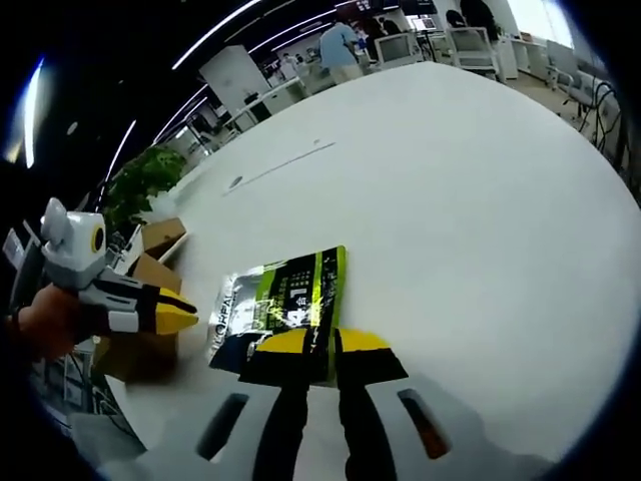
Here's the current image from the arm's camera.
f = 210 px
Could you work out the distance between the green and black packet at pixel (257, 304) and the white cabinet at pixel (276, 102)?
3097 mm

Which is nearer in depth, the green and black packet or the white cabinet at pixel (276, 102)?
the green and black packet

